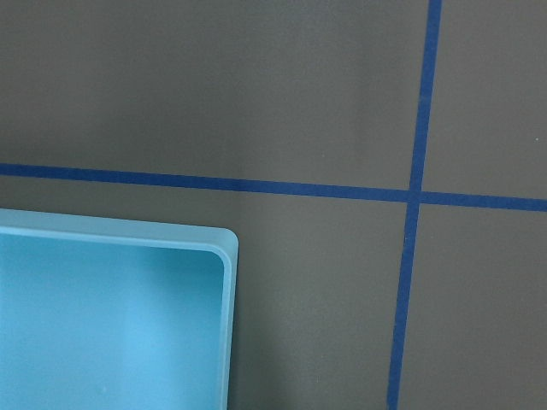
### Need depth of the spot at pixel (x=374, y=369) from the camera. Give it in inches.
~13.8 in

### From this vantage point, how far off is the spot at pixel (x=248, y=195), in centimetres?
~33.6 cm

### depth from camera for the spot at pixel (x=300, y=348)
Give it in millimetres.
~350 mm

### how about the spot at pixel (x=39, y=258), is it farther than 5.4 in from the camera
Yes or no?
yes

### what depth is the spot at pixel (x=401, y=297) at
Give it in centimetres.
~34.3 cm

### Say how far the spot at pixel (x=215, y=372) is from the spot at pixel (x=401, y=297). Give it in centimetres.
~17.6 cm

